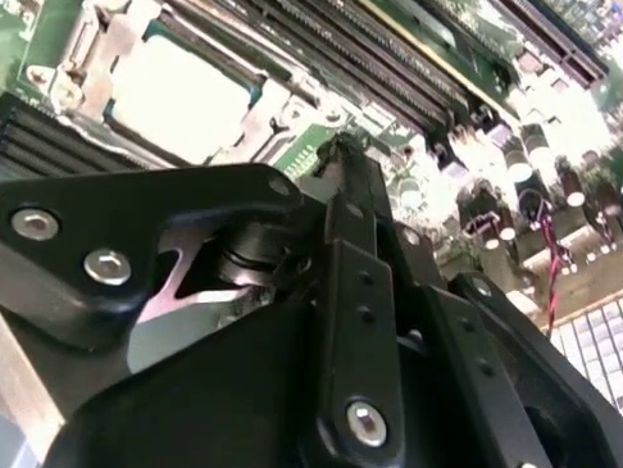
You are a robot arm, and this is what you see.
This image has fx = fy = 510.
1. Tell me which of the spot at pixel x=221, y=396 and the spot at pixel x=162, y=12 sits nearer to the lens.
The spot at pixel x=221, y=396.
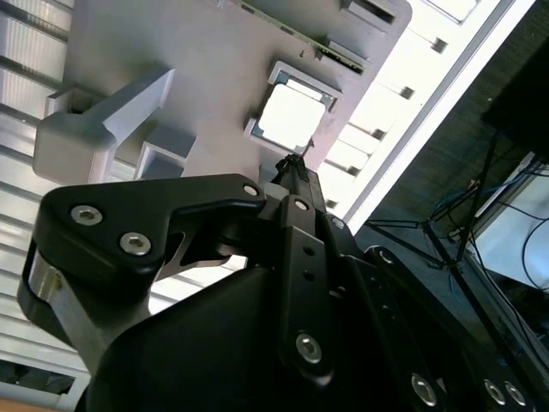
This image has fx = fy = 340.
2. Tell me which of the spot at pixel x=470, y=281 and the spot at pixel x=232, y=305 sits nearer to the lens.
The spot at pixel x=232, y=305.
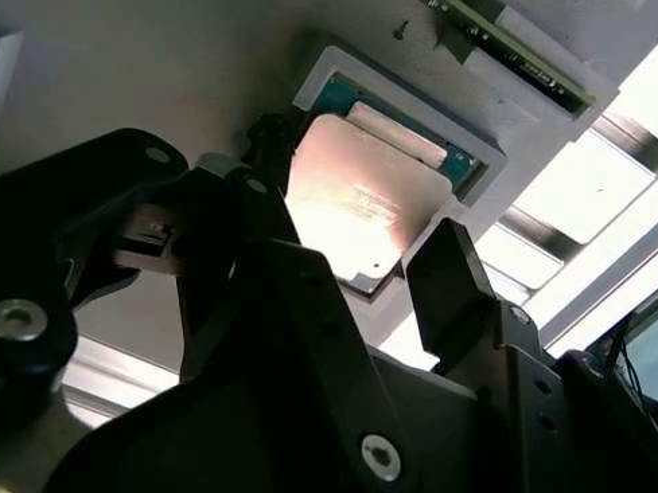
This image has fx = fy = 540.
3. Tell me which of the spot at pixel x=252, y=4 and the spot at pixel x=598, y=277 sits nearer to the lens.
The spot at pixel x=252, y=4.
